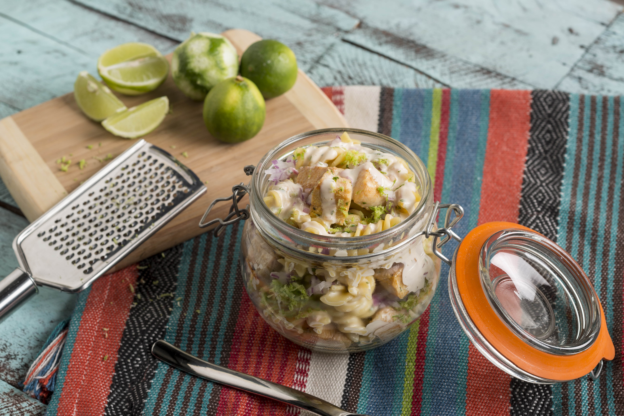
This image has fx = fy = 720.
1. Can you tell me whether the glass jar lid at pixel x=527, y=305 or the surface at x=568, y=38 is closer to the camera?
glass jar lid at pixel x=527, y=305
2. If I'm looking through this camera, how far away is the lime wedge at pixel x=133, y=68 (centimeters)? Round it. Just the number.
53
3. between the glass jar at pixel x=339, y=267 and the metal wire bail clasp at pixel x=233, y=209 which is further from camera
metal wire bail clasp
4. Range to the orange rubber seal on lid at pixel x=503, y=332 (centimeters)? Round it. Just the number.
35
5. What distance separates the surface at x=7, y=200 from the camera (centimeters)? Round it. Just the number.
50
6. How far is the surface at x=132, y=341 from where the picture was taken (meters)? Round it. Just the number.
0.42
